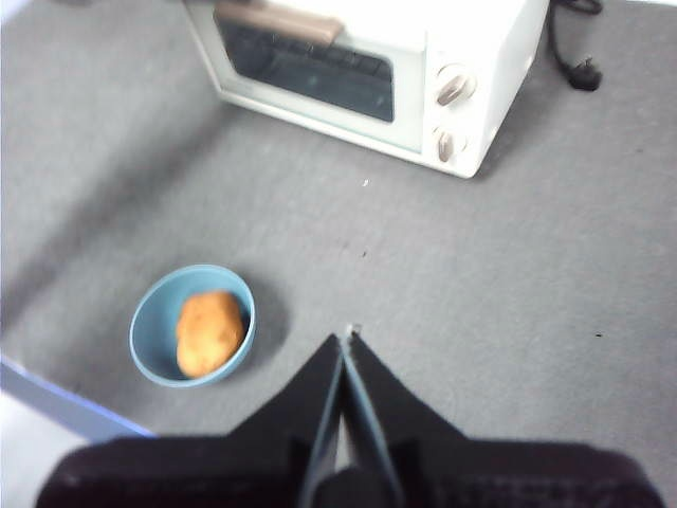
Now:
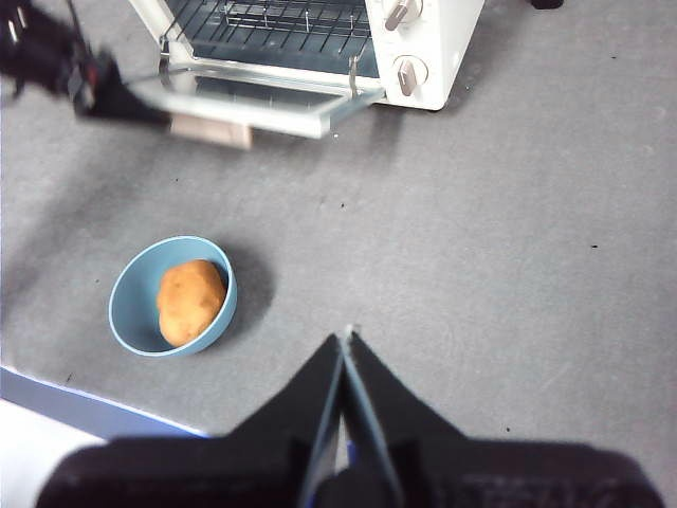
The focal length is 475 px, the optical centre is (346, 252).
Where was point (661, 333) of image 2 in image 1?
[650, 431]
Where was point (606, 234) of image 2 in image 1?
[611, 325]
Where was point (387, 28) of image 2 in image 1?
[438, 103]
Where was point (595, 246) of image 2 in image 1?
[598, 335]
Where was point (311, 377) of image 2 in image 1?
on the gripper
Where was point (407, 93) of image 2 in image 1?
[444, 159]
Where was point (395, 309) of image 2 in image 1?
[404, 367]
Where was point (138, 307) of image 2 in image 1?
[156, 329]
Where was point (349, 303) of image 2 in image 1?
hidden
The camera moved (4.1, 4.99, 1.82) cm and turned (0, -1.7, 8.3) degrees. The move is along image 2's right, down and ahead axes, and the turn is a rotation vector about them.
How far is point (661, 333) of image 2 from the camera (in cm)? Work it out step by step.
Match in image 1: (650, 431)
Lens distortion: small
With the camera's turn undone = (650, 431) rotated by (0, 1.7, -8.3) degrees = (694, 387)
Shift in y = 387 - 333 = 54 px
Pixels from centre = 387 - 252 = 135 px
Depth = (focal length · move down - pixels from centre · move ahead) / shift = (475 · 4.99 - 135 · 1.82) / 54 = (2370.25 - 245.7) / 54 = 2124.55 / 54 = 39.3 cm
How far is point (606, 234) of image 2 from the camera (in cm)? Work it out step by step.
Match in image 1: (611, 325)
Lens distortion: small
With the camera's turn undone = (611, 325) rotated by (0, 1.7, -8.3) degrees = (638, 286)
Shift in y = 286 - 234 = 52 px
Pixels from centre = 286 - 252 = 34 px
Depth = (focal length · move down - pixels from centre · move ahead) / shift = (475 · 4.99 - 34 · 1.82) / 52 = (2370.25 - 61.88) / 52 = 2308.37 / 52 = 44.4 cm
